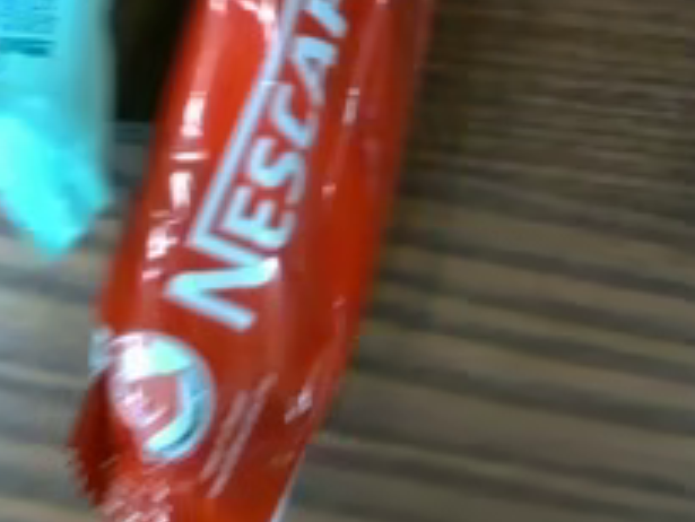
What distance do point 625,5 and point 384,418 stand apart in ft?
0.190

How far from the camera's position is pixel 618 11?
0.388 feet

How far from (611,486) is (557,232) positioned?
34mm

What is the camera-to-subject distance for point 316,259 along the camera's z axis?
113 millimetres

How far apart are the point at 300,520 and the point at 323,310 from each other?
4.4 centimetres

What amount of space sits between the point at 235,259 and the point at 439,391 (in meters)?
0.038

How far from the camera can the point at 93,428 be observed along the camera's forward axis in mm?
123

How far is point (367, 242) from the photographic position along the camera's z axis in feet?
0.378

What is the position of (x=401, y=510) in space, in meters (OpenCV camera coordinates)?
(0.007, 0.032, 0.146)

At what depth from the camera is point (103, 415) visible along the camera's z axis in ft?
0.397

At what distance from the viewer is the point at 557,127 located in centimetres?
12.4

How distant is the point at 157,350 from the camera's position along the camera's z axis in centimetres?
11.6

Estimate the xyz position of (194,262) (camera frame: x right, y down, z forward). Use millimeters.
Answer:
(-16, 0, 112)

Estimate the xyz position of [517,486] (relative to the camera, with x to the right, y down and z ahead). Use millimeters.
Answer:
(21, 28, 143)

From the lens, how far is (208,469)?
12.1cm

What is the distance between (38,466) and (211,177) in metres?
0.062

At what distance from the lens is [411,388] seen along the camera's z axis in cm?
13.9
